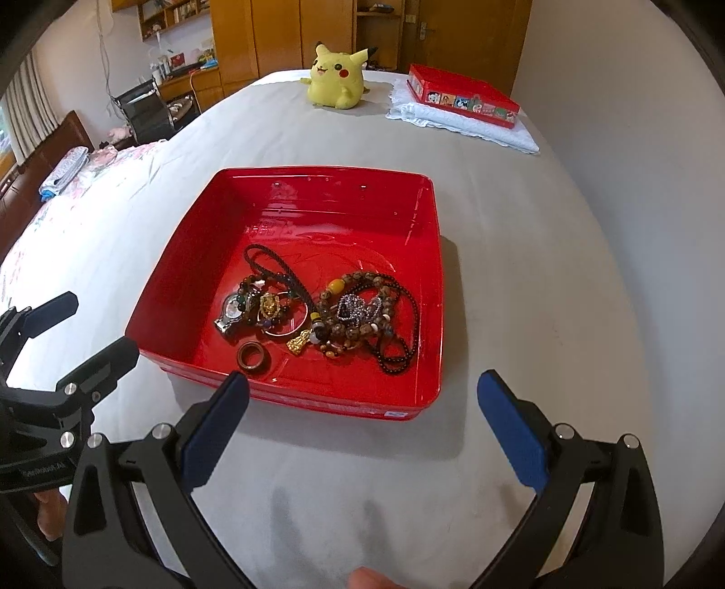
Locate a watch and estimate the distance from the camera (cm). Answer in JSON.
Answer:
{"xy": [229, 315], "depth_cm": 23.4}

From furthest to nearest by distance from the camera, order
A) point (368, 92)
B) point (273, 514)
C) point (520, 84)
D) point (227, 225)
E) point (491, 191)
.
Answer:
point (520, 84) > point (368, 92) > point (491, 191) > point (227, 225) > point (273, 514)

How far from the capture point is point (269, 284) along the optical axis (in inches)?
10.60

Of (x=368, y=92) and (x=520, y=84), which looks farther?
(x=520, y=84)

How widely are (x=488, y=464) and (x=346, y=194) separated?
0.997 feet

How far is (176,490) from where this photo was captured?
43 millimetres

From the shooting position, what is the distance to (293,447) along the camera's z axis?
191mm

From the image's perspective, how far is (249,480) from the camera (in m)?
0.173

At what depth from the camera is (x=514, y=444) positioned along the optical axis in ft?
0.239

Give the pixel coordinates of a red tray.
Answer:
(435, 281)

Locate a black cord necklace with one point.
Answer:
(271, 265)

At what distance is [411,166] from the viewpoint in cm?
39.2

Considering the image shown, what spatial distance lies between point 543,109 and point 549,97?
0.374 feet

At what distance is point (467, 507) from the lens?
165 mm

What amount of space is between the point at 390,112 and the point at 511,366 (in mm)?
554

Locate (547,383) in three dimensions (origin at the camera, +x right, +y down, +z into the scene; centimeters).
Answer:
(18.0, 8.4, 22.1)

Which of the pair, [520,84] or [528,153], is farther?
[520,84]

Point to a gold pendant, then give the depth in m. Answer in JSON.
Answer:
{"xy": [298, 341], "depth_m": 0.236}

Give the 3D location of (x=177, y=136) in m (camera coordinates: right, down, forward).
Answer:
(-0.465, -0.402, 0.491)

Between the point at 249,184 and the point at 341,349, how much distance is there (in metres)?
0.222

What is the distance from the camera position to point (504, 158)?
1.455ft

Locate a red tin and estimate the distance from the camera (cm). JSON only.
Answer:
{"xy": [462, 98], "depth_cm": 46.8}

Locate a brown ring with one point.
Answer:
[252, 356]
